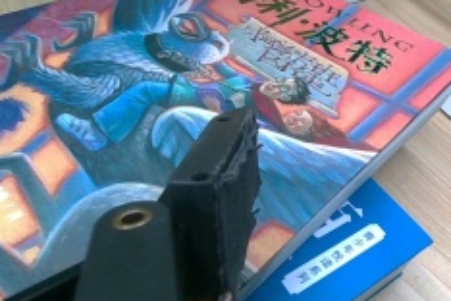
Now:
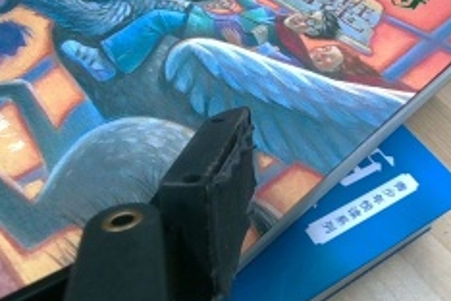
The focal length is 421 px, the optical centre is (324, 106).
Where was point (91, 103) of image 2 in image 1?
[84, 171]
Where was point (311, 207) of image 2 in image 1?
[286, 259]
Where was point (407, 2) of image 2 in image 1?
[370, 67]
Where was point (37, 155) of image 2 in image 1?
[34, 223]
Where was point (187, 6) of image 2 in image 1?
[172, 77]
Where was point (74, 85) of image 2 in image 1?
[68, 156]
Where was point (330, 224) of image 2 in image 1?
[304, 275]
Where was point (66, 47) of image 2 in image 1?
[61, 120]
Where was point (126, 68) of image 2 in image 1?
[116, 138]
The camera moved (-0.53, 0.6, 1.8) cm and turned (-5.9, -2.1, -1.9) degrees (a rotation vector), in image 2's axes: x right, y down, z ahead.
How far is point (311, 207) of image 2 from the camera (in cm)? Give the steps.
Match in image 1: (286, 259)
Lens distortion: small
Corrected for the turn = (286, 259) rotated by (5.9, 2.1, 1.9) degrees = (298, 210)
Disparity in x = 298 − 311 = -13 px
Pixels from centre = 298 − 324 = -26 px
Depth = (focal length × move right − pixels from centre × move ahead) ÷ disparity = (421 × (-0.53) − (-26) × 1.8) ÷ (-13) = (-223.13 − (-46.8)) ÷ (-13) = -176.33 ÷ (-13) = 13.6 cm
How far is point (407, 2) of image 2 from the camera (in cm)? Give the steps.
Match in image 1: (370, 67)
Lens distortion: small
Corrected for the turn = (370, 67) rotated by (5.9, 2.1, 1.9) degrees = (389, 24)
Disparity in y = 24 − 2 = 22 px
Pixels from centre = 24 − 106 = -82 px
Depth = (focal length × move down − pixels from centre × move ahead) ÷ disparity = (421 × 0.6 − (-82) × 1.8) ÷ 22 = (252.6 − (-147.6)) ÷ 22 = 400.2 ÷ 22 = 18.2 cm
